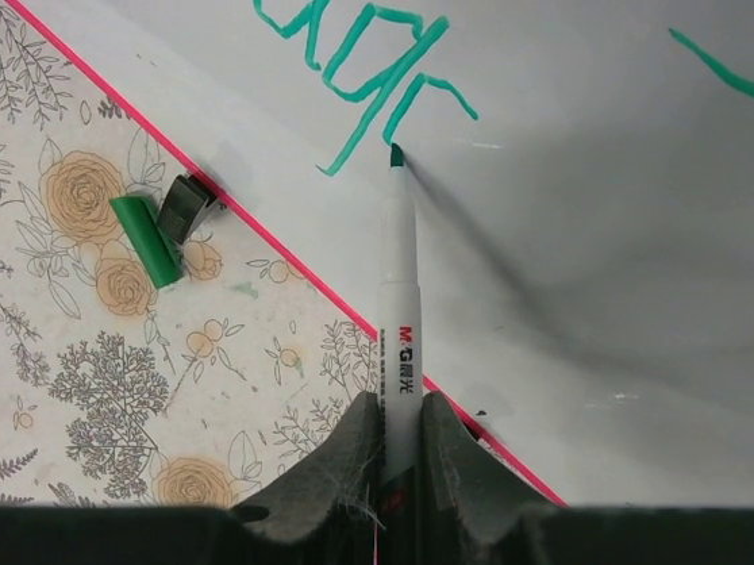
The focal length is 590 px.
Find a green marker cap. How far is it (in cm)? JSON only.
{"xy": [134, 210], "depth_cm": 24.6}
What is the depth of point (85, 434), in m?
0.285
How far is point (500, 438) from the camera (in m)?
0.244
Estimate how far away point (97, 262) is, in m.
0.263
